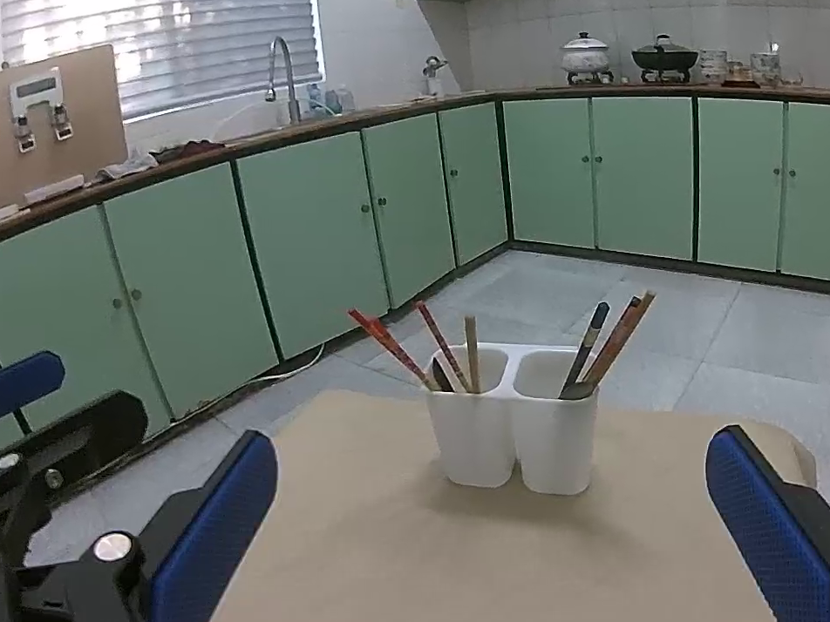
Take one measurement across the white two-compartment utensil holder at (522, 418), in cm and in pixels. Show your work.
Actual span ≈ 14.3 cm
Edges: (428, 410), (595, 423)
Span in pixels = √((595 − 428)² + (423 − 410)²) = 168 px
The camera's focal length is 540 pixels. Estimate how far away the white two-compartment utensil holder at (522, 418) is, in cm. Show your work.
Distance = focal length × actual span ÷ span in pixels = 540 × 14.3 ÷ 168 = 46.0 cm
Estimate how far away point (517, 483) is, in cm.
49.3
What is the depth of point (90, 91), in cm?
118.7
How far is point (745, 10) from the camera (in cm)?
208.1
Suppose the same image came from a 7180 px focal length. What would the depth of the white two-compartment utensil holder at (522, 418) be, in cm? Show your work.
Distance = focal length × actual span ÷ span in pixels = 7180 × 14.3 ÷ 168 = 611.2 cm
